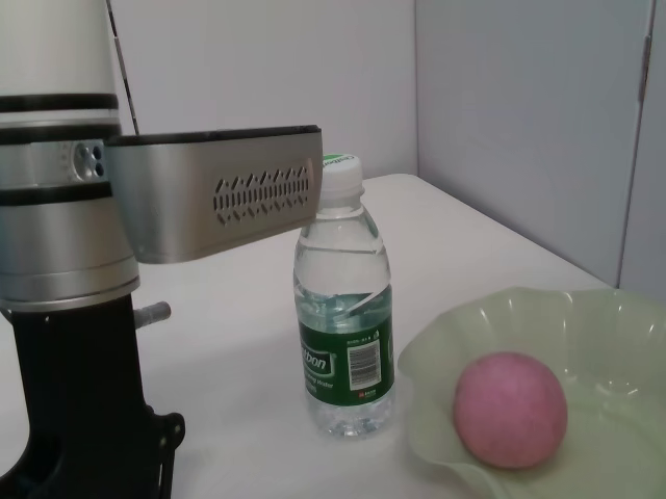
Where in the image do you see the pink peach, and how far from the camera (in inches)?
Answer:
(511, 408), 14 inches
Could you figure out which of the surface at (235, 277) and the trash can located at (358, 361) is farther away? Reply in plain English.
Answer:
I don't see the trash can anywhere in the frame.
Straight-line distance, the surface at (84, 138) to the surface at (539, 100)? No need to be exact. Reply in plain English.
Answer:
Taking depth into account, the surface at (84, 138) and the surface at (539, 100) are 19 inches apart.
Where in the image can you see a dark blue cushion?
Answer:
No dark blue cushion in view, so I can't say.
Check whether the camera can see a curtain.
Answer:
no
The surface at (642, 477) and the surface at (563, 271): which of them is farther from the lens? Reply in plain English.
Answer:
Comparing the surface at (563, 271) and the surface at (642, 477), the more distant object is the surface at (563, 271).
